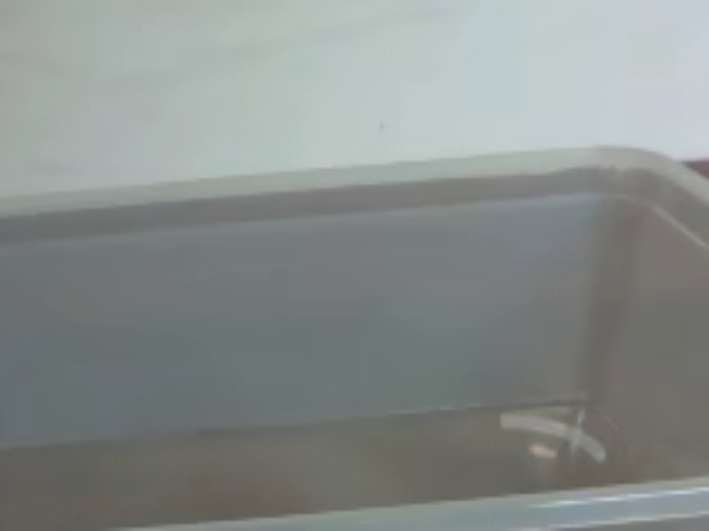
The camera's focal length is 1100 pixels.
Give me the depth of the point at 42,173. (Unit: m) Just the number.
0.615

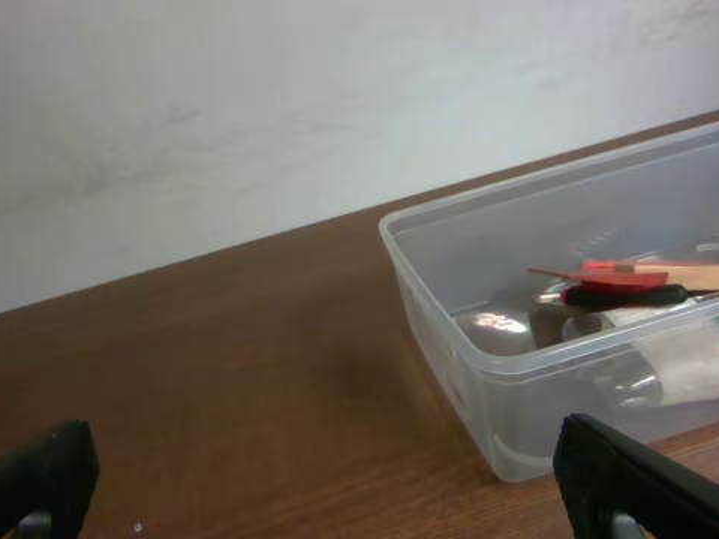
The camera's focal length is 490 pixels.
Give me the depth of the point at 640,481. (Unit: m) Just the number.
0.074

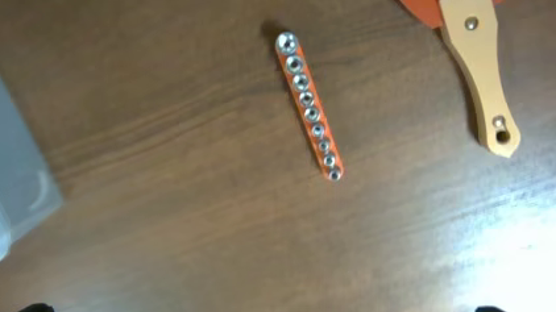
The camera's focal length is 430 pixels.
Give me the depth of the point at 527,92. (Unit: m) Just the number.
0.337

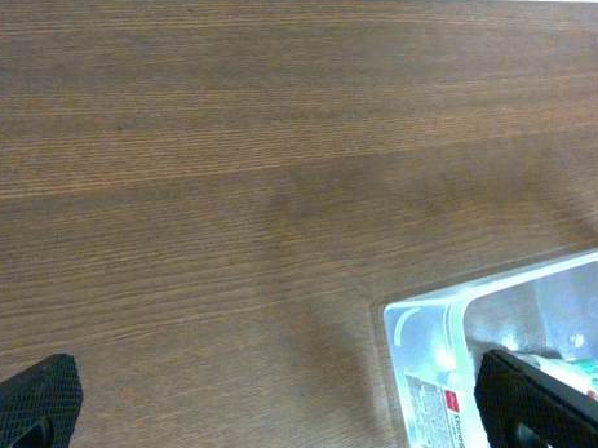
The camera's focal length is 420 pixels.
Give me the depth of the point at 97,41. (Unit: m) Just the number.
0.294

